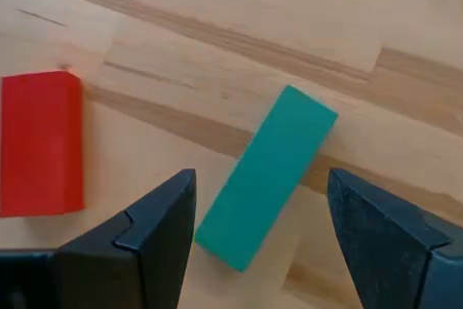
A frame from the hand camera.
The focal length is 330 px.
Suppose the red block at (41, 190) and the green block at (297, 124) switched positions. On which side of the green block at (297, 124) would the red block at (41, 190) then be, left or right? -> right
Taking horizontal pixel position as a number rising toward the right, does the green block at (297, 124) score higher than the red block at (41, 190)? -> yes
